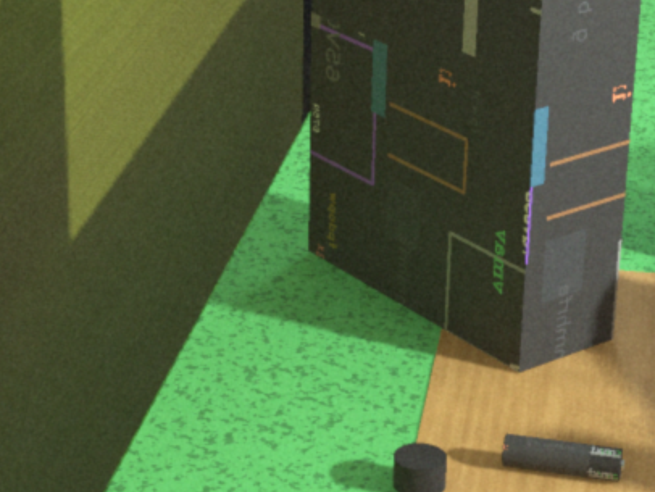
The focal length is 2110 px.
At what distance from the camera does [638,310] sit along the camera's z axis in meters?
1.057

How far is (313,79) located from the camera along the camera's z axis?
3.512 ft

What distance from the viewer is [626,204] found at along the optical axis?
1180 millimetres

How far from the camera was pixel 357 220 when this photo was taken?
42.10 inches

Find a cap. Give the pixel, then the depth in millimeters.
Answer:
(420, 470), 885 millimeters

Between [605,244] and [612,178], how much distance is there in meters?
0.033

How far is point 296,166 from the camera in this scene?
4.003 ft

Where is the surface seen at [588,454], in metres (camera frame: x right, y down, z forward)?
(0.110, 0.088, 0.902)

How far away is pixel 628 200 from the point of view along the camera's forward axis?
118.4 centimetres

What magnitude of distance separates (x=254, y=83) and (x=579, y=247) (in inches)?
32.44

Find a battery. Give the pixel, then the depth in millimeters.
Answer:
[562,457], 904 millimeters

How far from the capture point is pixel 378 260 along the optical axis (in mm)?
1063

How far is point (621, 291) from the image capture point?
107.7cm

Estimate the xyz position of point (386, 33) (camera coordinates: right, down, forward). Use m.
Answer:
(0.028, -0.102, 1.012)

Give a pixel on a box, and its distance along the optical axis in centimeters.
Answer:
(473,97), 97.1 centimeters
